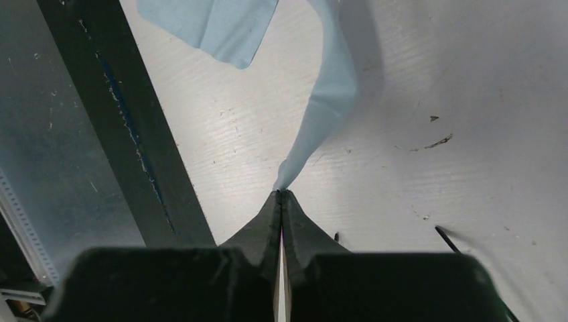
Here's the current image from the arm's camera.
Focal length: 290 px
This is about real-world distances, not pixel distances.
Straight-line distance, the spot at pixel (489, 155) to the spot at pixel (470, 206): 4 centimeters.
Compared with the spot at pixel (58, 70), the spot at pixel (32, 250) is farther from the lens by 23 centimeters.
From the lens, the spot at pixel (489, 155) is about 18 centimeters away.
